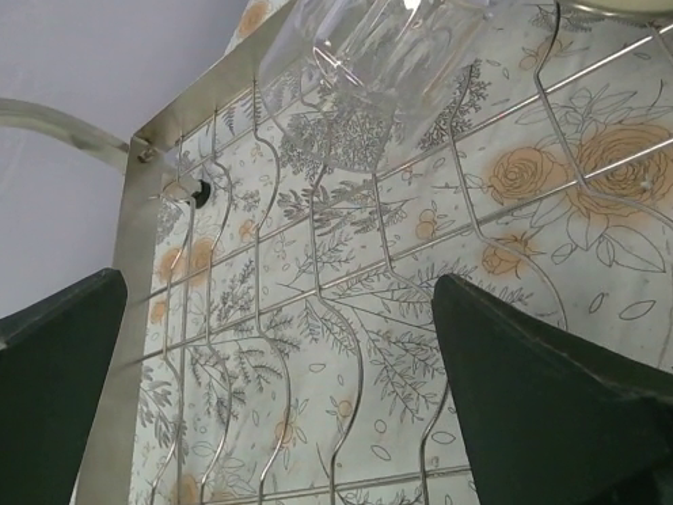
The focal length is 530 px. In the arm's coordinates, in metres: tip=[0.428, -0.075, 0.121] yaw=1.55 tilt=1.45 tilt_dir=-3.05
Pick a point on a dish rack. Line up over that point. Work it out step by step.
Dish rack: at (555, 190)
Where the gripper would land: (463, 366)
Gap right in the picture ~ 0.056 m
Gap up in the picture ~ 0.066 m
Picture right, in the arm's axes = (cos(yaw), sin(yaw)) = (cos(1.55), sin(1.55)) = (0.021, 1.000)
Picture up, in the arm's axes = (-sin(yaw), cos(yaw)) = (-1.000, 0.021)
Move = gap right * picture right + gap up * picture up = 0.056 * (0.021, 1.000) + 0.066 * (-1.000, 0.021) = (-0.065, 0.057) m
New position = tip + move = (0.428, -0.075) + (-0.065, 0.057) = (0.363, -0.018) m
Distance to move = sqrt((-0.065)**2 + 0.057**2) = 0.086 m
Already lined up (within 0.02 m)? 0.086 >= 0.02, so no
